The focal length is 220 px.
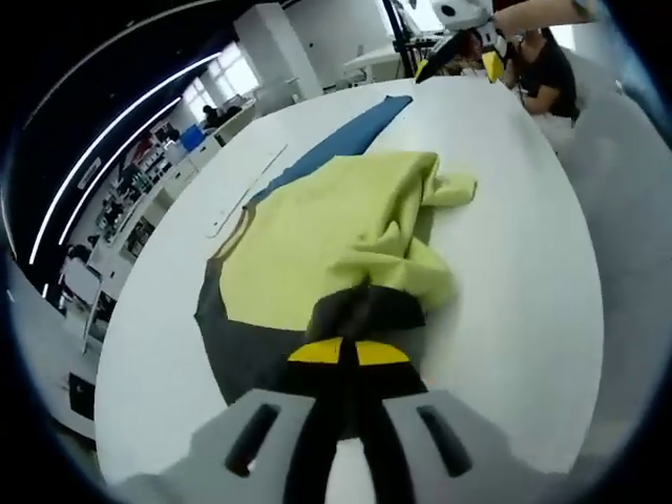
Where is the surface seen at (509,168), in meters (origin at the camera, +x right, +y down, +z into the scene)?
(0.220, -0.105, 0.223)

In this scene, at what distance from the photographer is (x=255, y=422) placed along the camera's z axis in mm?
46

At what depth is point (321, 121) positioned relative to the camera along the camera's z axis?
53.6cm

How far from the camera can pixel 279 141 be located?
0.561 metres

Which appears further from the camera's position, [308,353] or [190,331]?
[190,331]

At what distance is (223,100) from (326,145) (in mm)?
6291

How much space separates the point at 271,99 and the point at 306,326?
3.015 m

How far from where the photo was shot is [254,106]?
2.334 metres

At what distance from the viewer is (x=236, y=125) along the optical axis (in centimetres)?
223.3

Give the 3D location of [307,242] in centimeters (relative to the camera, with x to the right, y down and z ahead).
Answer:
(-4.6, -0.6, 26.1)

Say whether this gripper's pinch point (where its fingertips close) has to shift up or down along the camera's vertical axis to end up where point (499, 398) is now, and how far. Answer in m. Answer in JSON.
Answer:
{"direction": "down", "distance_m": 0.064}

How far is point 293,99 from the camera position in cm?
231.6

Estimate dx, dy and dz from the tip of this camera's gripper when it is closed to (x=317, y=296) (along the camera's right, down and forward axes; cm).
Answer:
(-2.5, -0.2, 8.6)

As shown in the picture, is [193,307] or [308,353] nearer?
[308,353]

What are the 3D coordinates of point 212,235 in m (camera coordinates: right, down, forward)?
(-0.263, -0.022, 0.381)

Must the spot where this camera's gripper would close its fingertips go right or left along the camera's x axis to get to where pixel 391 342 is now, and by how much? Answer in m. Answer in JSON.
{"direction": "right", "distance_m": 0.040}

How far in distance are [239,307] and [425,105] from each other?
0.529m

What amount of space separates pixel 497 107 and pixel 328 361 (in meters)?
0.537

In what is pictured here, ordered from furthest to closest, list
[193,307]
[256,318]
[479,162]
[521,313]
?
1. [193,307]
2. [479,162]
3. [256,318]
4. [521,313]

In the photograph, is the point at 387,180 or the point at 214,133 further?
the point at 214,133

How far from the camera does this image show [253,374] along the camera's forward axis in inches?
6.88

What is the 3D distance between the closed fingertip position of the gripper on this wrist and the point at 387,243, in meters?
0.086

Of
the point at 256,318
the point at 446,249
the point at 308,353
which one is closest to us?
the point at 308,353

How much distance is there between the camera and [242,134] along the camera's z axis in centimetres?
88.3

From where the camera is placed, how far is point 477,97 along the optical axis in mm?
372

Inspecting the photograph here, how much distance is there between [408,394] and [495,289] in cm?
14.3

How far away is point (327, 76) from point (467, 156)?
17.143 feet
